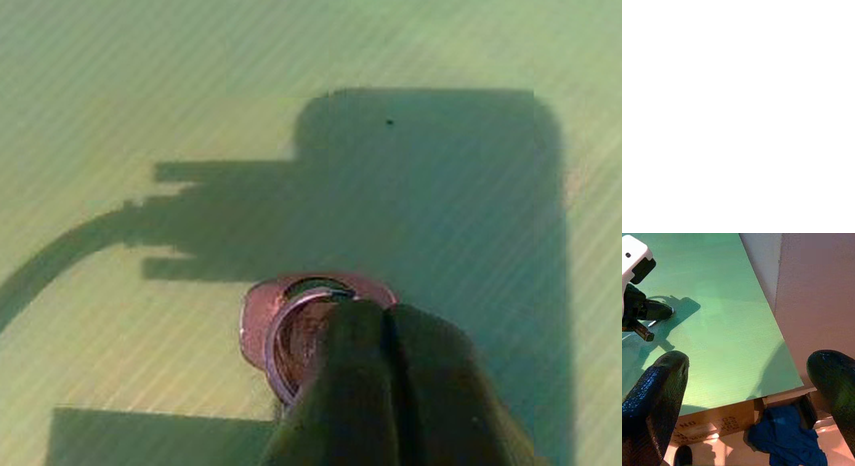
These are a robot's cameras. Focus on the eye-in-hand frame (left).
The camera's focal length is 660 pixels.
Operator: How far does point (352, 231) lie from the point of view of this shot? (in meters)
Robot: 0.128 m
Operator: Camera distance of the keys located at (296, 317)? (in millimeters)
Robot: 113 mm
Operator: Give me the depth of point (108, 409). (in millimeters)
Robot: 122 mm
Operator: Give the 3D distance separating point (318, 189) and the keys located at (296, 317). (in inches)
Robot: 1.2 in
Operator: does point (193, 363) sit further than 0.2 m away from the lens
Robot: No
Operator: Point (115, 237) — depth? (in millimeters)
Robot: 135 mm
